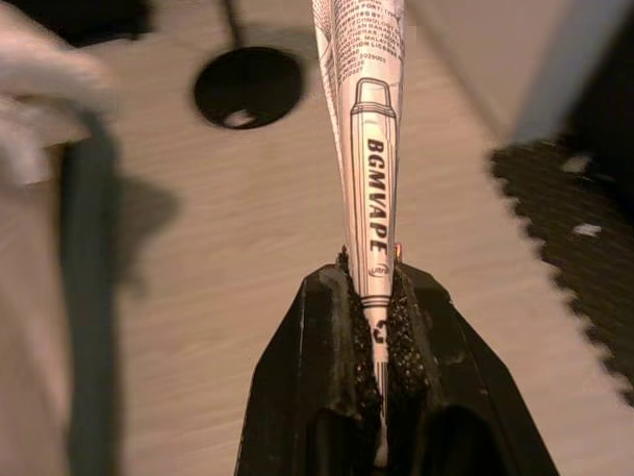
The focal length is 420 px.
Tell which is farther away: the point at column 152, row 235 or the thin white wrapper. Answer in a sentence.
=> Comparing the point at column 152, row 235 with the thin white wrapper, the object at greater depth is the point at column 152, row 235.
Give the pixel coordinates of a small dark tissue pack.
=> There isn't a small dark tissue pack in this view.
